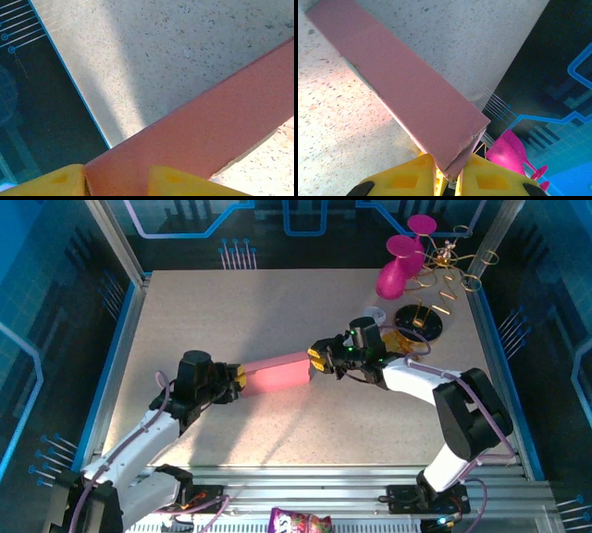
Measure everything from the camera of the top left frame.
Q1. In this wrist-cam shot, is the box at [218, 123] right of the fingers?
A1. yes

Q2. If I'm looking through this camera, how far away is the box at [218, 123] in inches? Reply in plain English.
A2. In this image, the depth of the box at [218, 123] is roughly 4.4 in.

